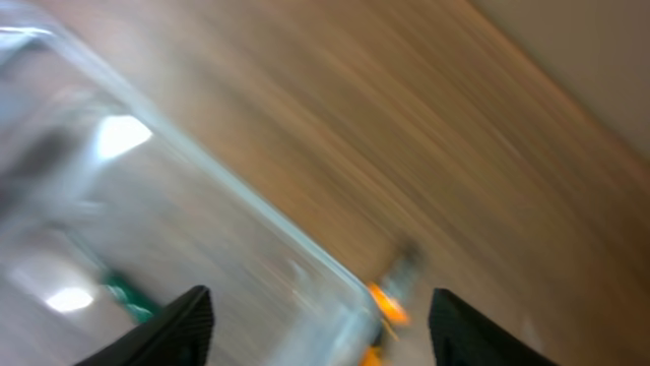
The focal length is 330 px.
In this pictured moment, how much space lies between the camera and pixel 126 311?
279mm

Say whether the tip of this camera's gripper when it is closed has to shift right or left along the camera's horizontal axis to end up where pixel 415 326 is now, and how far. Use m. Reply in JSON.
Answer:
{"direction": "right", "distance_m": 0.093}

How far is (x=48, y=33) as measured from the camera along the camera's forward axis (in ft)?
0.970

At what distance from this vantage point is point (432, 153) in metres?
0.352

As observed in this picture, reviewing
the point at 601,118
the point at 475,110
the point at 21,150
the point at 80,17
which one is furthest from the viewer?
the point at 601,118

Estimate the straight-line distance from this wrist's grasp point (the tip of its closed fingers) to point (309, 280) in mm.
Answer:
224

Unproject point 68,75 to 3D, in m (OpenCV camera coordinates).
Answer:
(-0.228, -0.096, 0.294)

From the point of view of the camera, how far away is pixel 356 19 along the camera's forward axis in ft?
1.165

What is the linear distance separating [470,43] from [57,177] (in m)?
0.440

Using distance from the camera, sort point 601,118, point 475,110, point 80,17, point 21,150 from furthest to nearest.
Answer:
point 601,118 > point 475,110 > point 80,17 > point 21,150

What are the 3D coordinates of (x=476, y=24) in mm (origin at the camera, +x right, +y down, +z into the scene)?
(181, -183, 383)

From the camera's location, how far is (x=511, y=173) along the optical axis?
36.7cm

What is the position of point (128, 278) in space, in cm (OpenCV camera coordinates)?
(-16.7, 8.3, 28.2)

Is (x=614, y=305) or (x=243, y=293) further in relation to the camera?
(x=614, y=305)

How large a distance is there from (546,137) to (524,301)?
0.188m

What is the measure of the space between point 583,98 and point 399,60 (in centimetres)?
23.2

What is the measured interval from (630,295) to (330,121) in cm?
39.8

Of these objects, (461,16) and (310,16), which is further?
(461,16)

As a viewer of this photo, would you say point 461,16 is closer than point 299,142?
No

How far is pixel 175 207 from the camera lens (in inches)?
11.67

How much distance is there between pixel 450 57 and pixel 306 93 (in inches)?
6.80

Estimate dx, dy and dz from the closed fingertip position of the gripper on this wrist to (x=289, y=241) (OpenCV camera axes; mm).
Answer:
(-30, 22, 217)

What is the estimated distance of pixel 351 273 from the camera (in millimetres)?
320

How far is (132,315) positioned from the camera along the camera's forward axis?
28.0 cm

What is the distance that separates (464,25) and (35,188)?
1.513 feet

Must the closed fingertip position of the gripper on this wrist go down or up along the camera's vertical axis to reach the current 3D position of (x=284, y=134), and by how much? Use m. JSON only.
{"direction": "up", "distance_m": 0.081}

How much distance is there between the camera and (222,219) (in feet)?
0.993
